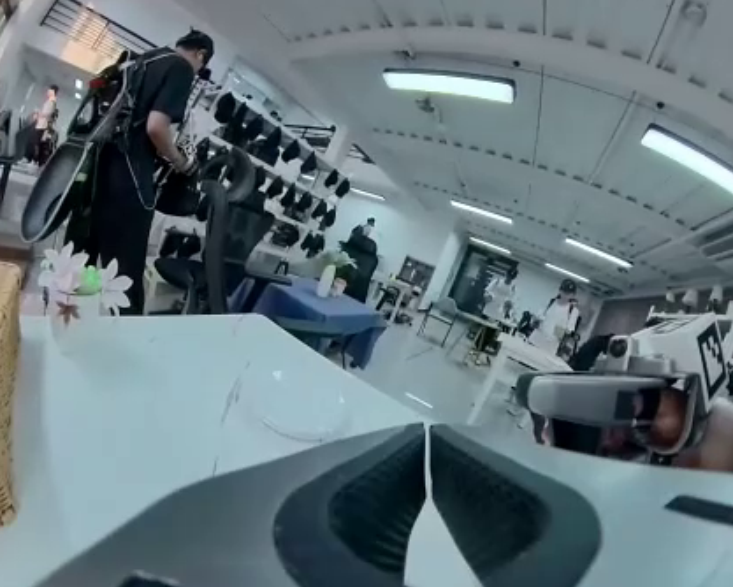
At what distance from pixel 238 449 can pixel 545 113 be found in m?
3.070

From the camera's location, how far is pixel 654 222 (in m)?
2.089

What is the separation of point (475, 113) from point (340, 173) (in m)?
1.876

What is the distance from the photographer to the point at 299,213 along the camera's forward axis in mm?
3481

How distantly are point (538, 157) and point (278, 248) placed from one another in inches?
139.72

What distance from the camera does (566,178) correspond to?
2573mm

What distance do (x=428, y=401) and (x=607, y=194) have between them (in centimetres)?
329.4

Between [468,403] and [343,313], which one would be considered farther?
[468,403]

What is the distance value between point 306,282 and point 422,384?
1.520 metres

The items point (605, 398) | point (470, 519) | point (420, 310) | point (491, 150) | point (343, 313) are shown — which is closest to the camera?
point (470, 519)

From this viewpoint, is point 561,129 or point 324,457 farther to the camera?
point 561,129

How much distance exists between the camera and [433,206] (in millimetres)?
4505

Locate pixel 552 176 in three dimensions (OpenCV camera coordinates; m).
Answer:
(2.375, -1.572, 2.727)

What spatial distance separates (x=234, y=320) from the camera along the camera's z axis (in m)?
0.640

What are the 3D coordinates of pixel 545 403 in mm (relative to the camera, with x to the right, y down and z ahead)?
(108, 70, 132)

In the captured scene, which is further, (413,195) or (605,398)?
(413,195)

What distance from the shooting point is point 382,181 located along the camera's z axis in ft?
15.435

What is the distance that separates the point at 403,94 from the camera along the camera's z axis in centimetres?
268.7

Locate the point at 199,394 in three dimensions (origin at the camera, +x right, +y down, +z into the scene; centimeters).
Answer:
(-24.9, 14.5, 35.9)

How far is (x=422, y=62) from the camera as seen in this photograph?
1.996 meters

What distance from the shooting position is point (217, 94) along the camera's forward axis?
78.77 inches

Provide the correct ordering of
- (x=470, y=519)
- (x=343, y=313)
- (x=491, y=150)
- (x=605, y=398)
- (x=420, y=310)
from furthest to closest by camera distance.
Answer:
(x=420, y=310) > (x=491, y=150) > (x=343, y=313) > (x=605, y=398) > (x=470, y=519)

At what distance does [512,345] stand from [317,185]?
3037 mm
